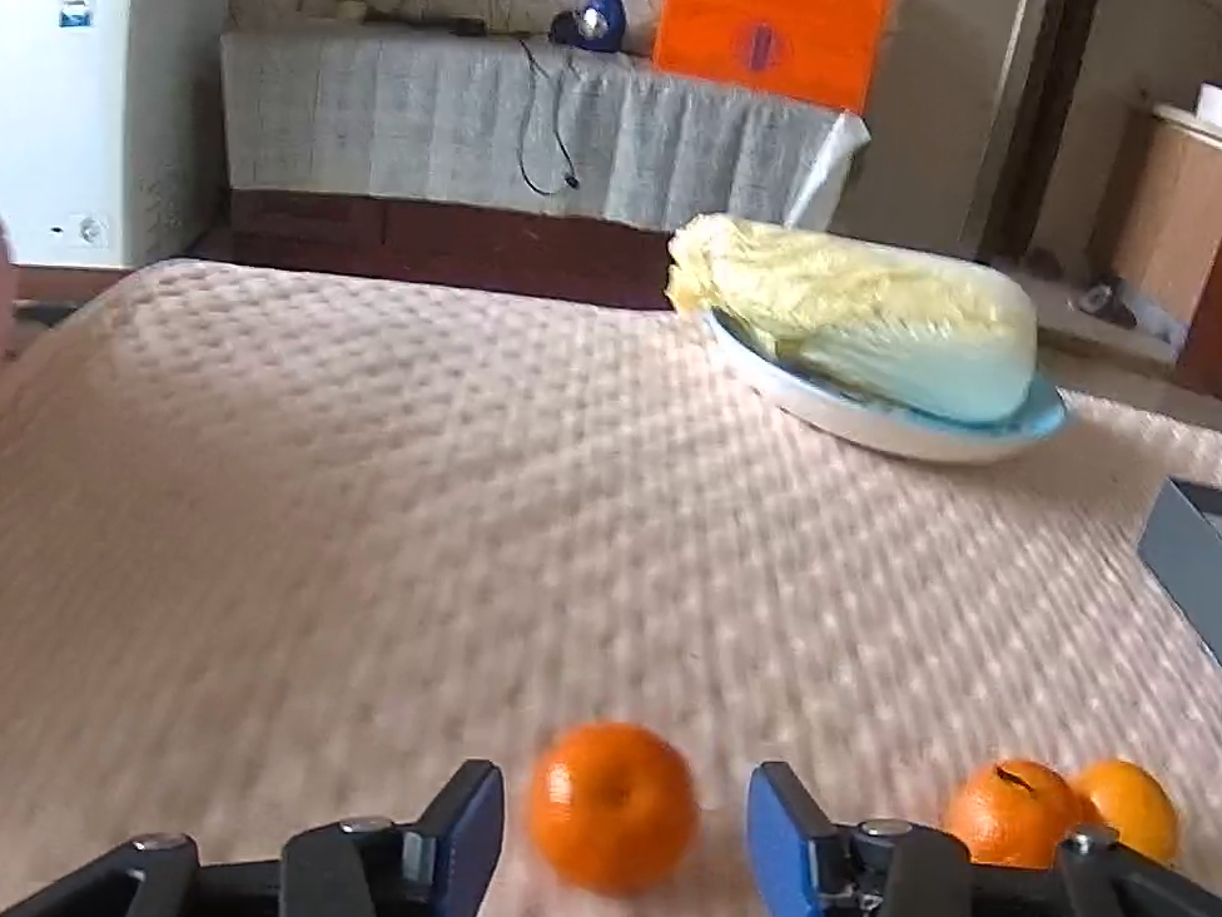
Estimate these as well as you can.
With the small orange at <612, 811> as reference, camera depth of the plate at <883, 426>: farther.
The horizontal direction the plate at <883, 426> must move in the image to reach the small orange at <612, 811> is left.
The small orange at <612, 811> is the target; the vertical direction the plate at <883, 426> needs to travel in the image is down.
